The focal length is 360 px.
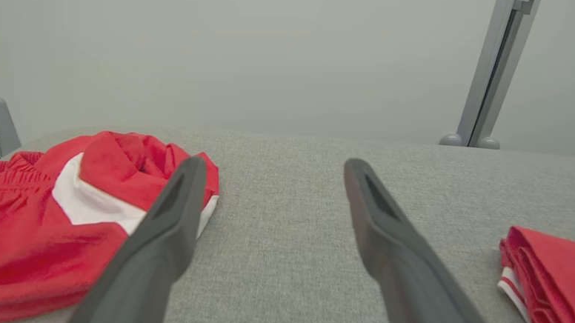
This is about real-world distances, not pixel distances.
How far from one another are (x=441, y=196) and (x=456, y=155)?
0.335 ft

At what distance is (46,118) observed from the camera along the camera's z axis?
79.8cm

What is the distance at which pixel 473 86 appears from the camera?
0.655 metres

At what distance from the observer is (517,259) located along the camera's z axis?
224 mm

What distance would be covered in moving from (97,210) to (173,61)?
52.4cm

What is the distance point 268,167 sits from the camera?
13.99 inches

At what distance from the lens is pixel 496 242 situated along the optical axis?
10.49 inches

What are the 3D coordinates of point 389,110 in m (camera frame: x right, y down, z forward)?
(0.195, -0.098, 0.696)

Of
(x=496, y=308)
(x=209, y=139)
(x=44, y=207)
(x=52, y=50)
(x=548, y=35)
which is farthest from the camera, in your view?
(x=52, y=50)

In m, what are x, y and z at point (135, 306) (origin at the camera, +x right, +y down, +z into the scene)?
(-0.027, 0.026, 0.066)

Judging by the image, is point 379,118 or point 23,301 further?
point 379,118

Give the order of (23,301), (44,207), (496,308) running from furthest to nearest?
(44,207) > (496,308) > (23,301)

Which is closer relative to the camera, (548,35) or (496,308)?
(496,308)

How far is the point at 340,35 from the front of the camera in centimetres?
63.4

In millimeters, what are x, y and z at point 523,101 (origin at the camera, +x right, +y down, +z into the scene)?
(432, -109, 658)

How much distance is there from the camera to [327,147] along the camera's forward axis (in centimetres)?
40.7

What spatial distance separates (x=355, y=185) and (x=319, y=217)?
196 mm

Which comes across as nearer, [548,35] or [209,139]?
[209,139]

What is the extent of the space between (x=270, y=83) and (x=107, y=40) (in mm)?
326

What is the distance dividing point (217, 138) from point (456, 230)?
0.852ft

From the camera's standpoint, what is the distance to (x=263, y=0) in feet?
2.018

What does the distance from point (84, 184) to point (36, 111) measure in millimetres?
711

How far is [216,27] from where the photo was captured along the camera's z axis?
650 mm
